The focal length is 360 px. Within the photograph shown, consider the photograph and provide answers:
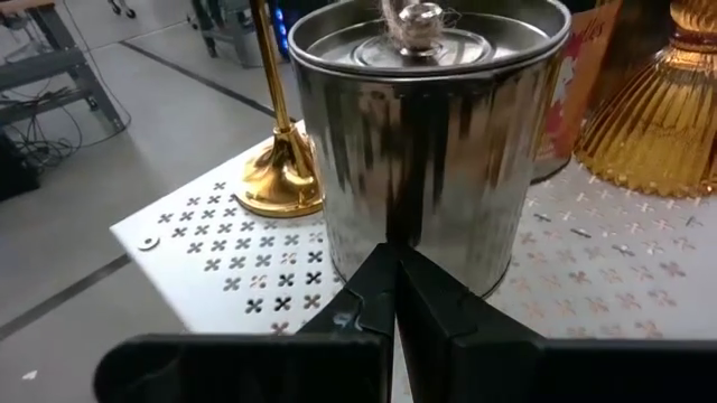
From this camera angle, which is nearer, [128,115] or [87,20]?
[128,115]

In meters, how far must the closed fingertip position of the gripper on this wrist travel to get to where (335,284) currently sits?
0.044

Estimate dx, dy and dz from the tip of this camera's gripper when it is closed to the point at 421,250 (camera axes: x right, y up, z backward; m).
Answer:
(0.009, 0.005, -0.005)

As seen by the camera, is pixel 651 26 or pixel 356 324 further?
pixel 651 26

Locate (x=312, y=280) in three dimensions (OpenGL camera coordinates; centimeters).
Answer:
(-2.0, -3.2, -15.1)

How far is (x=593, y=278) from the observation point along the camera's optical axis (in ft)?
0.457

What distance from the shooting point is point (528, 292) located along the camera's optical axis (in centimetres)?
13.7

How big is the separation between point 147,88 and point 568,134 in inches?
133.35

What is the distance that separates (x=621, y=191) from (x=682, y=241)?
32mm

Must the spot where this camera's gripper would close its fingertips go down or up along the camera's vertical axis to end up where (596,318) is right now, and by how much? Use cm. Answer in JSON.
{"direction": "down", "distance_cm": 2.2}

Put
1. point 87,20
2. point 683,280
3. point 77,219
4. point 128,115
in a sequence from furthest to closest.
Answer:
1. point 87,20
2. point 128,115
3. point 77,219
4. point 683,280

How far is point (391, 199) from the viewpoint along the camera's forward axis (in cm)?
10.5

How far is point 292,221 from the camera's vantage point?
0.580 feet

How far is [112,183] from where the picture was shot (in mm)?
2005

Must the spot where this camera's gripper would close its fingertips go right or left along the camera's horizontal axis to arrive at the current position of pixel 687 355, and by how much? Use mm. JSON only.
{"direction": "right", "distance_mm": 22}

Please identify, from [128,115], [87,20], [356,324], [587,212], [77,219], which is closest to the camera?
[356,324]

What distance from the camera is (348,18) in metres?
0.119

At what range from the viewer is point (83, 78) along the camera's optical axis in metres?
2.254

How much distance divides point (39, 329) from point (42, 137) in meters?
1.496

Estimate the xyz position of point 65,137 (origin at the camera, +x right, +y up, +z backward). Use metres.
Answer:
(-1.934, 0.438, -2.348)

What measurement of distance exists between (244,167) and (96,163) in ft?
8.201

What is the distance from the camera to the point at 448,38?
4.39 inches

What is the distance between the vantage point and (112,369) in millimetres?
36

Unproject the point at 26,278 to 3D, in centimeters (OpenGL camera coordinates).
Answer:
(-143.8, -31.9, -154.3)

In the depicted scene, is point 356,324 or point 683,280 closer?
point 356,324

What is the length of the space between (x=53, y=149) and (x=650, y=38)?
9.614ft

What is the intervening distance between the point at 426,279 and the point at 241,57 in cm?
325.7
